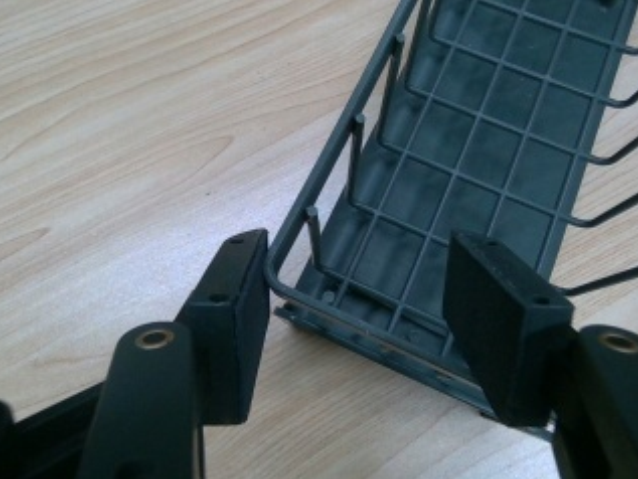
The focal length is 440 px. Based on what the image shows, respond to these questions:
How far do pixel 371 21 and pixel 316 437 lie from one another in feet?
0.697

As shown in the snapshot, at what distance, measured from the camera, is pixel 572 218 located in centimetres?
20.0

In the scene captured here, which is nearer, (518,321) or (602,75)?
(518,321)

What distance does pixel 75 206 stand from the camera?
0.211 metres

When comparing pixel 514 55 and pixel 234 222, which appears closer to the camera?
pixel 234 222

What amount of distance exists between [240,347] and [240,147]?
15.8 centimetres

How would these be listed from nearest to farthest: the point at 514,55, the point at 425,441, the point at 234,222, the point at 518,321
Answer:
1. the point at 518,321
2. the point at 425,441
3. the point at 234,222
4. the point at 514,55

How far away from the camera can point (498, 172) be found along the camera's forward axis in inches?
8.22

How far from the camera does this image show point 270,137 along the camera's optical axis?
0.722 ft

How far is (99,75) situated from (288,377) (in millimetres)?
186

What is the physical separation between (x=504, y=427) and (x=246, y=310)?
0.150 meters

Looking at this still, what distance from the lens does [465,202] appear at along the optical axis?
203 millimetres

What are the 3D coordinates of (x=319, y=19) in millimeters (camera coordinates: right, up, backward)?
(0, 121, -240)

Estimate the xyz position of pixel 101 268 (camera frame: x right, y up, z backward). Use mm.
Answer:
(-101, -14, -202)

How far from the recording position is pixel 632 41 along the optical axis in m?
0.236

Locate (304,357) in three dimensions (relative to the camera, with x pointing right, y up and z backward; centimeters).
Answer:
(-0.6, -5.1, -19.0)

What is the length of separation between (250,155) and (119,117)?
0.238 ft

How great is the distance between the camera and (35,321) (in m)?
0.195

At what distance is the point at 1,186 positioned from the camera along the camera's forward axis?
21.4 cm

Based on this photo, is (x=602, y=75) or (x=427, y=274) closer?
(x=427, y=274)

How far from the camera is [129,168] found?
0.216 metres

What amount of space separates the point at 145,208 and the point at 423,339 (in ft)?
0.466

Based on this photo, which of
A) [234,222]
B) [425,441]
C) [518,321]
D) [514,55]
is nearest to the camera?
[518,321]
